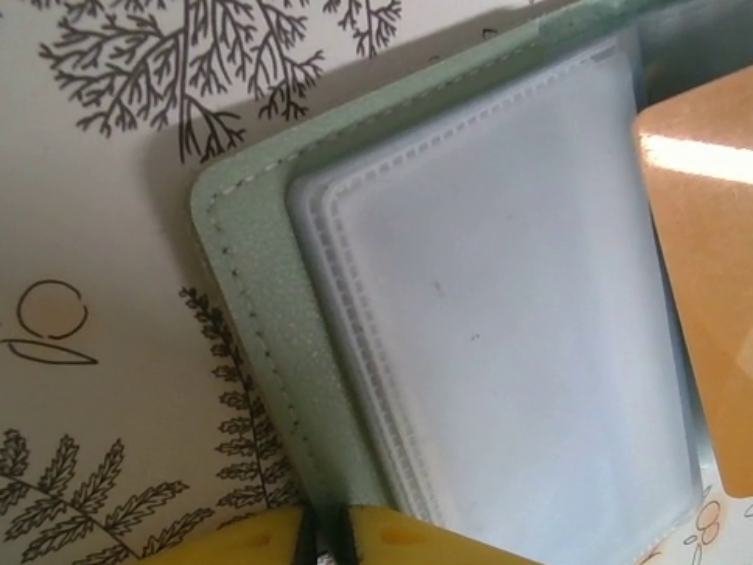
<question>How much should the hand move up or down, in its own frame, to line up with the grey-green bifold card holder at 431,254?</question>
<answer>4.3 cm up.</answer>
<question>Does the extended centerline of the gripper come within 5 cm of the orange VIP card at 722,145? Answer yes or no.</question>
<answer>No.</answer>
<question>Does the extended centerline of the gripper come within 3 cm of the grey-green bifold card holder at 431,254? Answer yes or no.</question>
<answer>No.</answer>
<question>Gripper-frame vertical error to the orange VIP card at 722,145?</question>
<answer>5.5 cm up.</answer>
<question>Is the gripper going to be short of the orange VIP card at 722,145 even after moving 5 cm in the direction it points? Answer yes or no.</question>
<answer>No.</answer>
